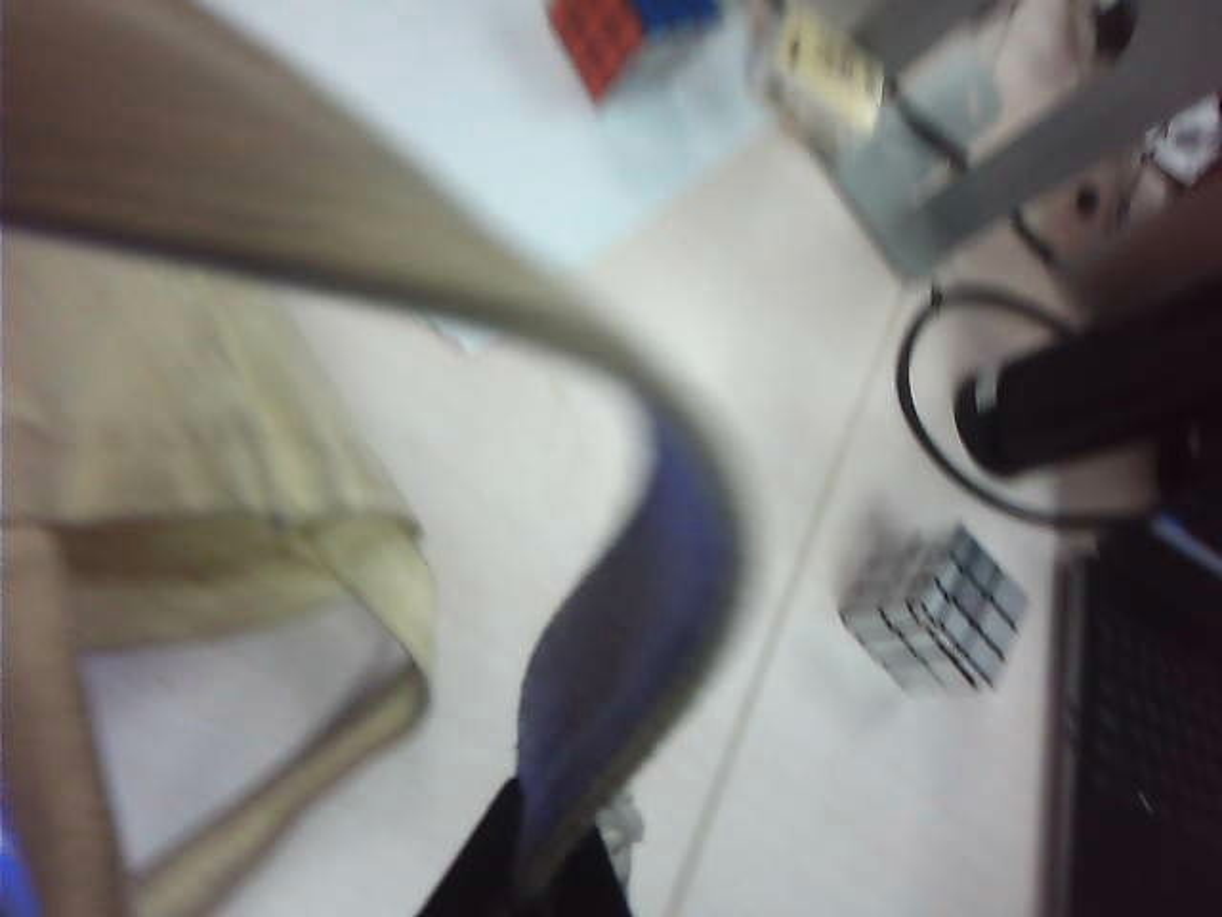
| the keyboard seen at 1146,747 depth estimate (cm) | 53.4 |
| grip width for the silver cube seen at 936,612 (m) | 0.082 |
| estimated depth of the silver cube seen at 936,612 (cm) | 42.7 |
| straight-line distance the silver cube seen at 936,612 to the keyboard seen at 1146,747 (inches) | 8.8 |
